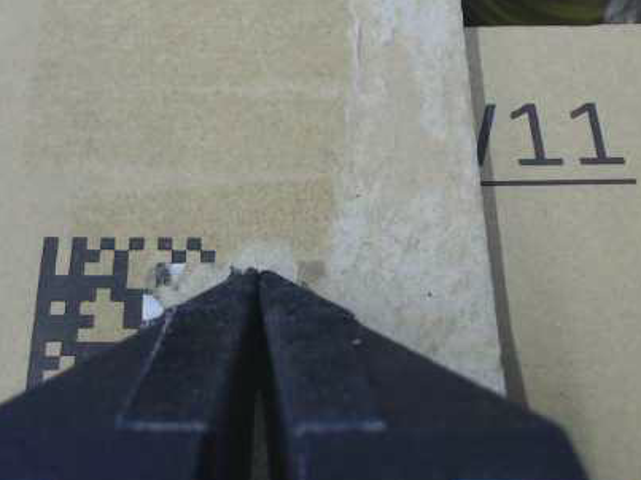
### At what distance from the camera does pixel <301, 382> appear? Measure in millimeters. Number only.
111

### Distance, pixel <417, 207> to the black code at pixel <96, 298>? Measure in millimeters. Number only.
56

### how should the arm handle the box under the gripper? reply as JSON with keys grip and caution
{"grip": "light, even pressure on the sides", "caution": "don't press the fingertips into the top or scrape the worn area"}

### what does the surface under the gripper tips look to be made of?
It looks like brown cardboard.

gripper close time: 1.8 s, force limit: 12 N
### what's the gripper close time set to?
The gripper close time is 1.8 s.

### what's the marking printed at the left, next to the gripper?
black square-grid matrix code

